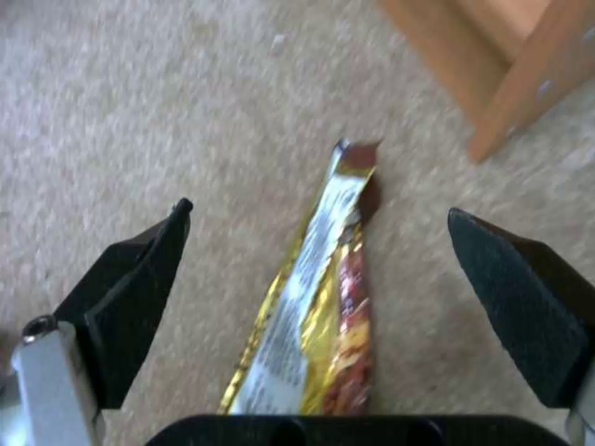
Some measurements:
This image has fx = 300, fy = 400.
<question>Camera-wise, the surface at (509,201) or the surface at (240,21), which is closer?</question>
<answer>The surface at (509,201), I think.</answer>
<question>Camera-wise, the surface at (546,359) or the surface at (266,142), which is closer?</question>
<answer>The surface at (546,359), I think.</answer>
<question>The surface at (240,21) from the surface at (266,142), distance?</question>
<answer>Around 7.9 centimeters.</answer>
